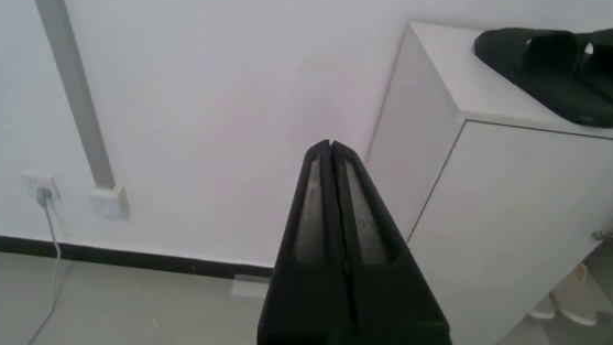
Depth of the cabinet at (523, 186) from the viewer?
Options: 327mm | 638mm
327mm
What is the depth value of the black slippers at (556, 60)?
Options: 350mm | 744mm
350mm
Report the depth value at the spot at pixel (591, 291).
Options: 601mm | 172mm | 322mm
601mm
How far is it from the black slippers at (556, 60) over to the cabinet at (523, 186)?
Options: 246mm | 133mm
133mm
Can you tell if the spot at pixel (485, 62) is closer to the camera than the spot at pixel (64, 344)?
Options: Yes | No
Yes
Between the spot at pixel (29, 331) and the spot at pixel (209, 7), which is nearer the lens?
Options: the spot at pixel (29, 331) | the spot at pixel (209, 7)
the spot at pixel (209, 7)
